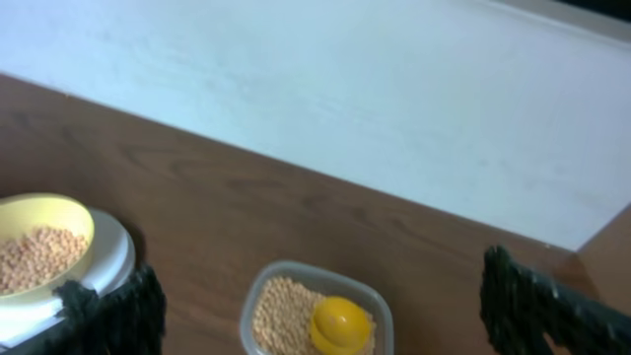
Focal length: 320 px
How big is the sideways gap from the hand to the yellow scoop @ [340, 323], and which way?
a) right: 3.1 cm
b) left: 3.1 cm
a) right: 3.1 cm

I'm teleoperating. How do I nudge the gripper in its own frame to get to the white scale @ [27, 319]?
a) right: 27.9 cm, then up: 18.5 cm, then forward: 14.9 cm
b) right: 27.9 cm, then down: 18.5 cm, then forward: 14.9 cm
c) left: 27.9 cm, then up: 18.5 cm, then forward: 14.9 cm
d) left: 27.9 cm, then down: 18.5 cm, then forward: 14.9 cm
d) left: 27.9 cm, then down: 18.5 cm, then forward: 14.9 cm

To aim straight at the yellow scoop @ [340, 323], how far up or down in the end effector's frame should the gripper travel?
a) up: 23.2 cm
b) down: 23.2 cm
b) down: 23.2 cm

